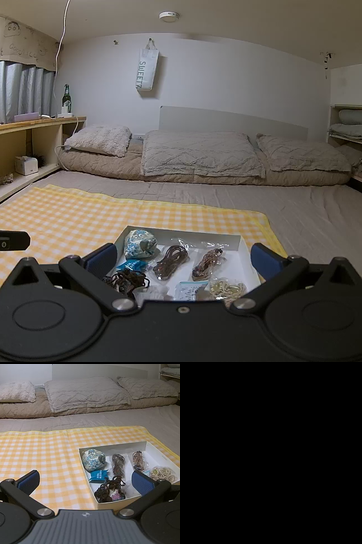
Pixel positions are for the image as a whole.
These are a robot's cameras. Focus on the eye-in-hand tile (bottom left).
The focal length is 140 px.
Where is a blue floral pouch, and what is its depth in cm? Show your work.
Location: (93, 459)
Endpoints: (82, 462), (105, 455)
Apparent span = √((105 - 82)² + (462 - 455)²) = 24 px
True span ≈ 8.5 cm
Distance = focal length × true span / apparent span = 140 × 8.5 / 24 = 49.6 cm
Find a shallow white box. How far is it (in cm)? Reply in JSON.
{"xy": [157, 456], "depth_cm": 53.0}
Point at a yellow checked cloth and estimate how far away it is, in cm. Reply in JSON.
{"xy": [20, 452], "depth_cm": 57.6}
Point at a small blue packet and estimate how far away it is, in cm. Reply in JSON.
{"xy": [97, 475], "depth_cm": 43.9}
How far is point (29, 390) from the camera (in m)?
1.014
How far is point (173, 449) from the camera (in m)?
0.624
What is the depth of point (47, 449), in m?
0.618
